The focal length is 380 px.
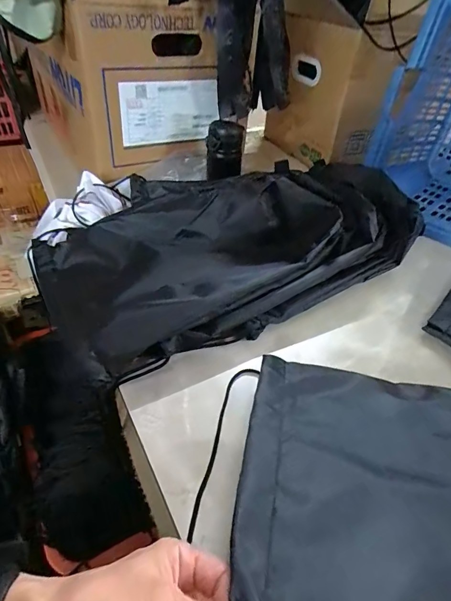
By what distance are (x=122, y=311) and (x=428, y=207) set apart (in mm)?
674

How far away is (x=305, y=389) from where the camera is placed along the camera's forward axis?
362 mm

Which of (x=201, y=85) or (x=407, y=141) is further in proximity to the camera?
(x=407, y=141)

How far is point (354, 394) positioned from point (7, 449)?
0.656 metres

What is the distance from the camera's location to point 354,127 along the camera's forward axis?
0.828 meters

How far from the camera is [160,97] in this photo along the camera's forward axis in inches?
24.56

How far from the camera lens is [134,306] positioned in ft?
1.479

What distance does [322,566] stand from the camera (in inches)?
9.28

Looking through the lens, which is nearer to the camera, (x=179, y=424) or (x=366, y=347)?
(x=179, y=424)

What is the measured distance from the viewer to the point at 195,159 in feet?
2.376

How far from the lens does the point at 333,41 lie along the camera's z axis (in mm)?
760

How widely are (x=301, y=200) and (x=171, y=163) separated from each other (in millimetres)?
271

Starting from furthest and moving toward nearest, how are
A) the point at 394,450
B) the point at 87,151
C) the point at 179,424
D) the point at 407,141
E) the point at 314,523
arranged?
1. the point at 87,151
2. the point at 407,141
3. the point at 179,424
4. the point at 394,450
5. the point at 314,523

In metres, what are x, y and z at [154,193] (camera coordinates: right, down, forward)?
(-0.120, -0.180, 0.631)

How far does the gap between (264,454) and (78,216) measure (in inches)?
19.21

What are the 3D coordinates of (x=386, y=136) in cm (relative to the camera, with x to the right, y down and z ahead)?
(31.0, -31.5, 72.2)

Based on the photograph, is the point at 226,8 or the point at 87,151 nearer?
the point at 226,8

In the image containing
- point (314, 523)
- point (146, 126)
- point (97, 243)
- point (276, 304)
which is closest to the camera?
point (314, 523)

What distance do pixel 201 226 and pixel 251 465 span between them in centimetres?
40.6

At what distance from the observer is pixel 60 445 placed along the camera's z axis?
30.01 inches

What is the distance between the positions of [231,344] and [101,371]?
0.512 ft

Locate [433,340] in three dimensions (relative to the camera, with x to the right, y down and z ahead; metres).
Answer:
(0.281, 0.054, 0.506)

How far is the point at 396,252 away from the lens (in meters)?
0.586
